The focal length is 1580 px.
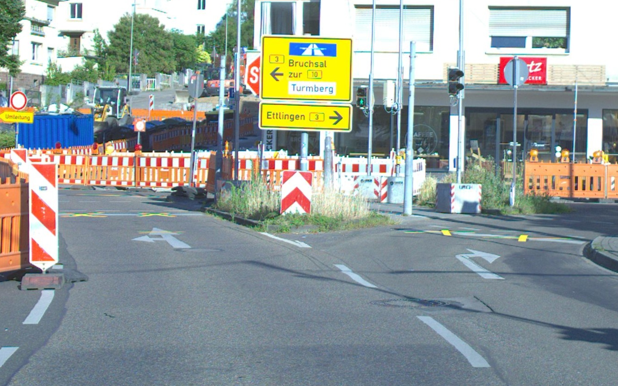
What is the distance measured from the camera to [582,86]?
46.7m

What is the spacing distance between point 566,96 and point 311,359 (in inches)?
1502

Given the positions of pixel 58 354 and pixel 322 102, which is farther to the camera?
pixel 322 102

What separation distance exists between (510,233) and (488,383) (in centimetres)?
1697

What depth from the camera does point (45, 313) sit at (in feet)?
45.7

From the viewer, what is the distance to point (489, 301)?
1544 centimetres

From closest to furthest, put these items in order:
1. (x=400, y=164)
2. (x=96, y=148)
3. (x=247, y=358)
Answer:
1. (x=247, y=358)
2. (x=400, y=164)
3. (x=96, y=148)

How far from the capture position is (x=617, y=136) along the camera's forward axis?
47955 mm

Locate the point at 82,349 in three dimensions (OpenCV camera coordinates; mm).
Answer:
(-1656, 1134, 11651)

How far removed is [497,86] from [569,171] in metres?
5.84

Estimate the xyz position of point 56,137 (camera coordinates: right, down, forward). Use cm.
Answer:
(-924, -201, 5833)

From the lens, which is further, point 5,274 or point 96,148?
point 96,148

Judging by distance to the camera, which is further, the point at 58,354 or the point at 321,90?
the point at 321,90

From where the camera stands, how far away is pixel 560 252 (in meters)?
22.4

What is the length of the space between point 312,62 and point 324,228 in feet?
12.8

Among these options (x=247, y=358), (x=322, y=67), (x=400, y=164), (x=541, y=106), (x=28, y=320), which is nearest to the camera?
(x=247, y=358)

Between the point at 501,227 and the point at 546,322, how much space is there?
1483cm

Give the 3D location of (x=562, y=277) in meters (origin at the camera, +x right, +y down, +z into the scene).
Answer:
(2.99, 1.00, 18.65)

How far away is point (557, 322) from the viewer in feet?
44.6

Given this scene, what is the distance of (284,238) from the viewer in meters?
24.6

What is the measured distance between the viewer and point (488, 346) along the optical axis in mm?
11929

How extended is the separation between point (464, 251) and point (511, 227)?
620 cm

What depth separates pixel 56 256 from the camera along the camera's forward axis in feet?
54.5
